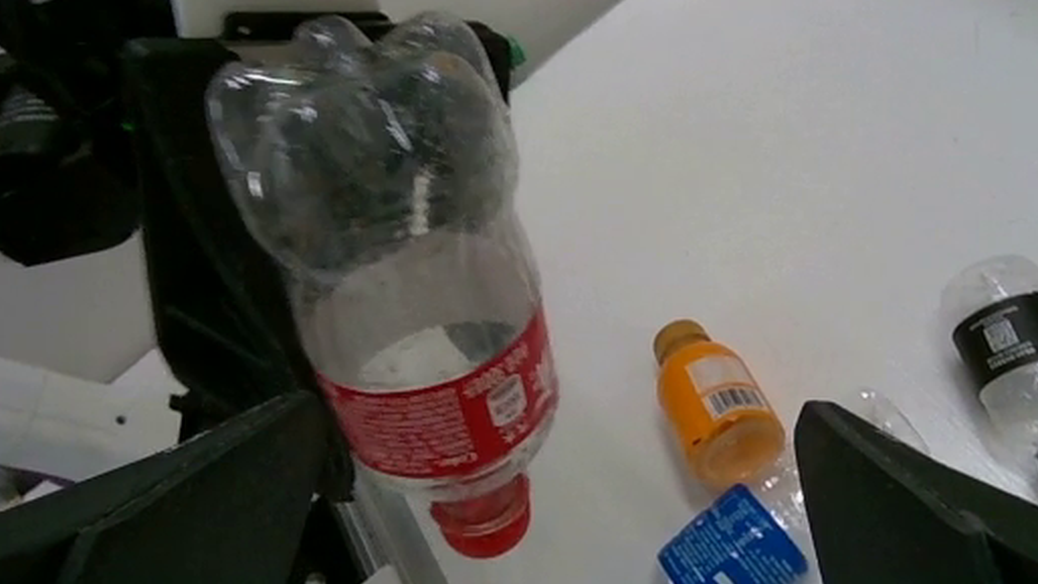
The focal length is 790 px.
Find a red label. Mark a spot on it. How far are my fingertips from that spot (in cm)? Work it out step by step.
Where the fingertips would meet: at (558, 417), depth ≈ 14.9 cm
Red label: at (451, 429), depth ≈ 18.7 cm
Forward = object depth − fingertip depth = 18.7 − 14.9 = 3.8 cm
Right of the fingertips ≈ -2.7 cm
Down from the fingertips ≈ 0.7 cm
Total distance = √(forward² + right² + down²) = √(3.8² + (-2.7)² + 0.7²) = 4.7 cm
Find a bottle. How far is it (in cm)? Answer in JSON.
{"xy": [1032, 372], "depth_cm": 43.8}
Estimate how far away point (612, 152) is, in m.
0.731
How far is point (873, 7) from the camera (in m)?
0.692
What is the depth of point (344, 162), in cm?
15.7
